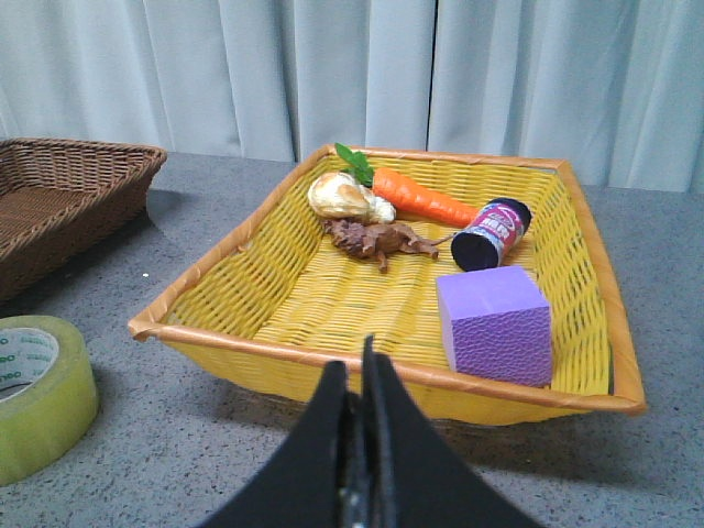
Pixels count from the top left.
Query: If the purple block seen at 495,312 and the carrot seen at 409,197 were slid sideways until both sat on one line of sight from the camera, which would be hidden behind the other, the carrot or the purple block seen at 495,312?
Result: The carrot
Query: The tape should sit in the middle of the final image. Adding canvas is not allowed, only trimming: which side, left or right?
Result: Right
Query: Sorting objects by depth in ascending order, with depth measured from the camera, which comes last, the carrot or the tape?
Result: The carrot
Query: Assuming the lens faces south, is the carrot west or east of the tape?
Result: West
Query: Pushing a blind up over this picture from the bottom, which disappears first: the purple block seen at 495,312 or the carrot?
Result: The purple block
